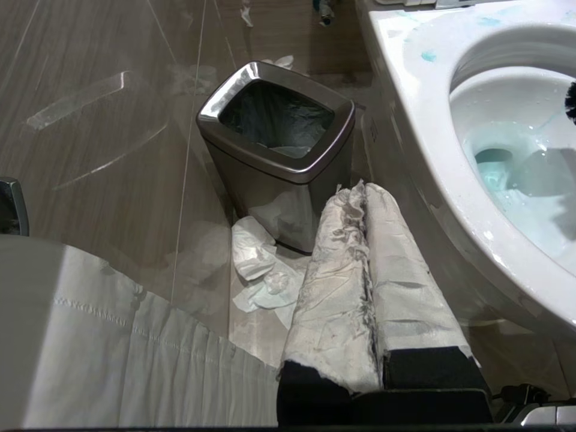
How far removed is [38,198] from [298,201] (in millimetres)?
394

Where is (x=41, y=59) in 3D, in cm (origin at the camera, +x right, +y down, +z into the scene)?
(-19.9, -12.7, 34.1)

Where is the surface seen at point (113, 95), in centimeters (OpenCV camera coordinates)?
(-18.5, -13.0, 44.2)

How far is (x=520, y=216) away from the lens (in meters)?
0.56

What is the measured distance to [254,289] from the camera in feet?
2.64

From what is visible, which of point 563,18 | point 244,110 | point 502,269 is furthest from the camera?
point 244,110

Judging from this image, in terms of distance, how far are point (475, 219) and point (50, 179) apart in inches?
14.94

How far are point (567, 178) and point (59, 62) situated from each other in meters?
0.65

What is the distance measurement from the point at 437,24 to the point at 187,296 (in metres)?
0.52

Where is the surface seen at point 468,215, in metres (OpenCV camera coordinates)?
(0.180, -0.001, 0.378)

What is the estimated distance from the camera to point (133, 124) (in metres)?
0.48

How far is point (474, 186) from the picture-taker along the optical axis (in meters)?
0.39

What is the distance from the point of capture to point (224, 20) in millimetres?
964

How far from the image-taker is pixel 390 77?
1.592 feet

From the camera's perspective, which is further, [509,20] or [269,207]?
[269,207]

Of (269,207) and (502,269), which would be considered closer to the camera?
(502,269)

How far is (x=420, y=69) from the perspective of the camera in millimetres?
482

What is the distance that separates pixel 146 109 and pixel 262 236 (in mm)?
390

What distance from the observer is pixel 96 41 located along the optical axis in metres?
0.42

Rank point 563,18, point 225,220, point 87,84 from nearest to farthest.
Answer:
point 87,84 < point 563,18 < point 225,220

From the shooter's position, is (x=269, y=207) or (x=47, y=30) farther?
(x=269, y=207)

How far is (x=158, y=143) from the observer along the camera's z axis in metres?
0.54

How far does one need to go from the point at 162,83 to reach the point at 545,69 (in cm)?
55.5
